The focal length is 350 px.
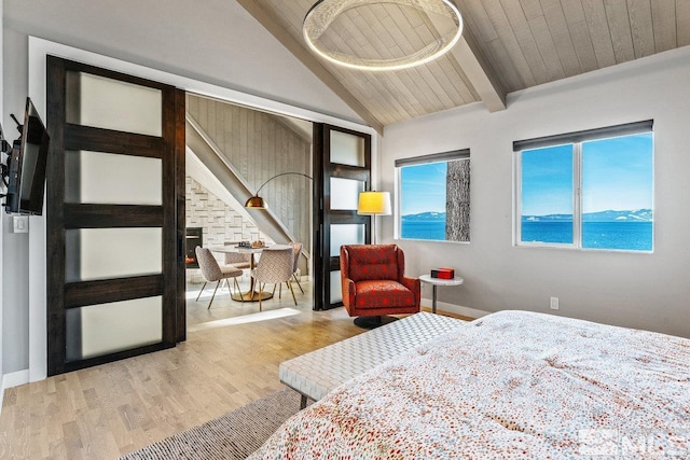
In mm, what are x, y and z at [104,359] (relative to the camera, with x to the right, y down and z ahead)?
(-1943, 1043, 2832)

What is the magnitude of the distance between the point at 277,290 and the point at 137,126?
3486 mm

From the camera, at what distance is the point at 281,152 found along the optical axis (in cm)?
689

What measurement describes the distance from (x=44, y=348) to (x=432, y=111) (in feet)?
14.9

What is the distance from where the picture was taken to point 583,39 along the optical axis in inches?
120

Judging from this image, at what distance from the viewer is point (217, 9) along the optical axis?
3.60m

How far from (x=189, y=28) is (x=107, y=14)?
2.25 ft

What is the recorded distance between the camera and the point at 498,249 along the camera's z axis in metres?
3.97

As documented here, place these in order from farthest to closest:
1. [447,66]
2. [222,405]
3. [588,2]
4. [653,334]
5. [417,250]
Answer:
1. [417,250]
2. [447,66]
3. [588,2]
4. [222,405]
5. [653,334]

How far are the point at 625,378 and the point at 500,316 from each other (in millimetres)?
905

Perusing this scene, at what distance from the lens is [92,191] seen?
2.80 m

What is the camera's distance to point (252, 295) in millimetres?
5113

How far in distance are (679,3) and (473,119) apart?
1.86 m

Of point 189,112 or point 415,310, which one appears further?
point 189,112

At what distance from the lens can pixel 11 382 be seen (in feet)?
8.05

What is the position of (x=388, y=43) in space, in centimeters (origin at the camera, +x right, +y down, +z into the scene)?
(46, -196, 369)

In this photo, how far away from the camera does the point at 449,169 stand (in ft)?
14.6

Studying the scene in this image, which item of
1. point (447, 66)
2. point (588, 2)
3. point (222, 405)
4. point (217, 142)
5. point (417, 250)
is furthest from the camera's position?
point (217, 142)

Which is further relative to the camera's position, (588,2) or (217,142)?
(217,142)

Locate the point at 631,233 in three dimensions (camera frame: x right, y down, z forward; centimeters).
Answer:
(267, 3, 328)

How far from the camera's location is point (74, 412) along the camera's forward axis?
6.99 ft

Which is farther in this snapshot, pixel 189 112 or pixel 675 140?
pixel 189 112

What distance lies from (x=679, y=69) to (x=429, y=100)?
2.26 meters
